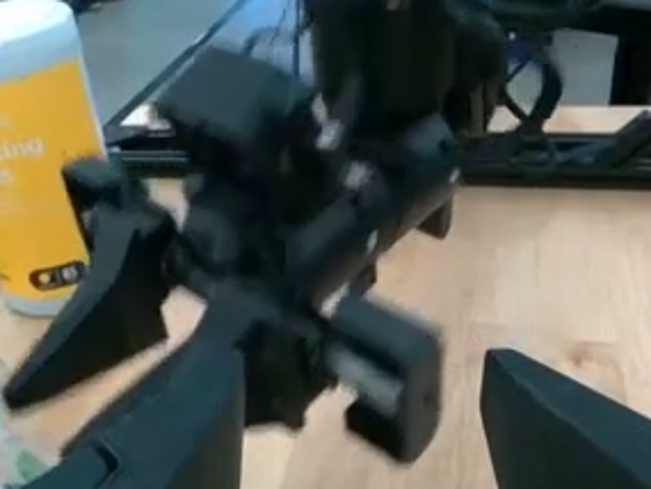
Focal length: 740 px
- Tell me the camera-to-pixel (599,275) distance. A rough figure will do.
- approximately 0.55 m
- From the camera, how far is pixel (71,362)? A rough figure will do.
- approximately 0.26 m
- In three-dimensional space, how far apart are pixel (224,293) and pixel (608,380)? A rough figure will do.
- approximately 0.30 m
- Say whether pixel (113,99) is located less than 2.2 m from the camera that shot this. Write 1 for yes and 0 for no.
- 0
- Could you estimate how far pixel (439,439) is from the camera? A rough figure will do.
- approximately 0.43 m
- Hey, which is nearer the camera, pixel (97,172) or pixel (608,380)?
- pixel (97,172)
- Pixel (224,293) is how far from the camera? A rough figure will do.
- approximately 0.24 m
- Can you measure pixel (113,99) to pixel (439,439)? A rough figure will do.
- approximately 3.03 m
